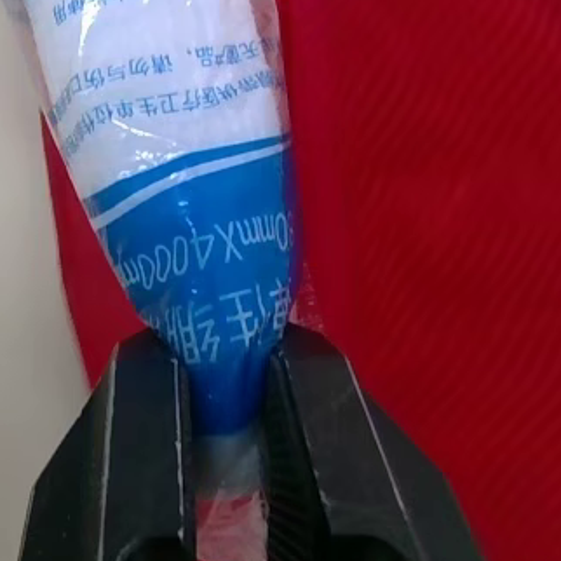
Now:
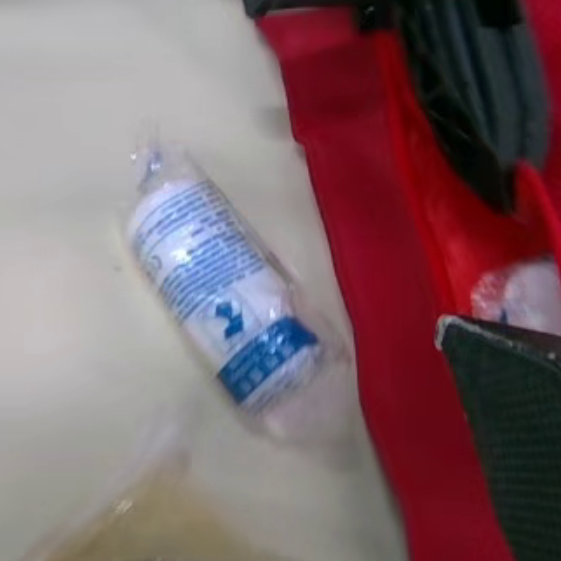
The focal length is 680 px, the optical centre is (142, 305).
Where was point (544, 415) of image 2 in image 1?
on the gripper
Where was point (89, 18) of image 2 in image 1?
out of view
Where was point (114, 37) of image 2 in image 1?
out of view
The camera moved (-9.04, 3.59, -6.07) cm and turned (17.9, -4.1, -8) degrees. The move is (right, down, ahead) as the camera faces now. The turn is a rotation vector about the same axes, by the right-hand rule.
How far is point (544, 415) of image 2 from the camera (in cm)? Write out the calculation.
Match in image 1: it moves with the camera, so can't triangulate
Depth by eye ~ 7.5 cm
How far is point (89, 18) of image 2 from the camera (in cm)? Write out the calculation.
Match in image 1: out of view, so can't triangulate
Depth by eye ~ 24.4 cm
